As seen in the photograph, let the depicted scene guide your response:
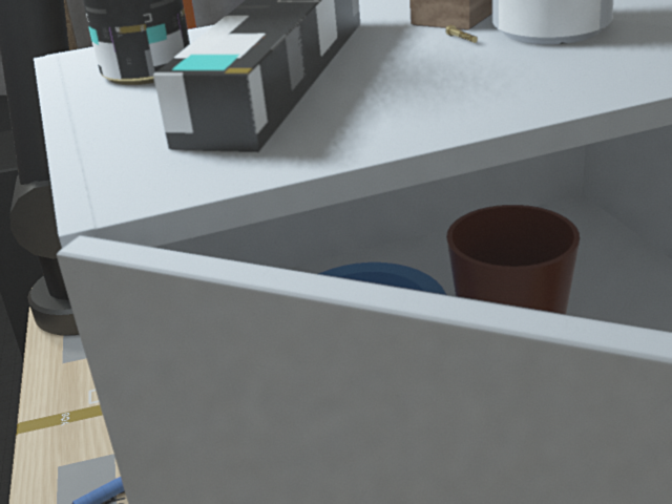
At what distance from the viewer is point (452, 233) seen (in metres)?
0.50

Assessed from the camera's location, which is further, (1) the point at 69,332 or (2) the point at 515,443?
(1) the point at 69,332

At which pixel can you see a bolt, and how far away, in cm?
(460, 34), 50.6 cm

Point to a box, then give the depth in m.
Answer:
(250, 71), 0.381 m

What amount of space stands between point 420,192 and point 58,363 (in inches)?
18.80

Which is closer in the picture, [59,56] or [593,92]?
[593,92]

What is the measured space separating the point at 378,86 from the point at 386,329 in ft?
0.66

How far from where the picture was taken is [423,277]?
0.56 meters

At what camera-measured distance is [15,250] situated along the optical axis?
1.85m

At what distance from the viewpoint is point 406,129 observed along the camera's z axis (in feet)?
1.33

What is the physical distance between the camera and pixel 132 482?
1.281ft

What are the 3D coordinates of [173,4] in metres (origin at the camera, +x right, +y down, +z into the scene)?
(-0.087, -0.133, 0.481)

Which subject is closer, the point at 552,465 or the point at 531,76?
the point at 552,465

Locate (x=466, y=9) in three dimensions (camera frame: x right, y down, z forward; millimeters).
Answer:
(76, -140, 516)

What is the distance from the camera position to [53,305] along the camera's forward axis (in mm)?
990

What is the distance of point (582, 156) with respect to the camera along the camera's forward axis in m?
0.72

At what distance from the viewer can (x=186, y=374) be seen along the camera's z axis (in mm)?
338

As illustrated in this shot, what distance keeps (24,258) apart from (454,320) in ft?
5.69

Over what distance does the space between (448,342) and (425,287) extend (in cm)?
27.7
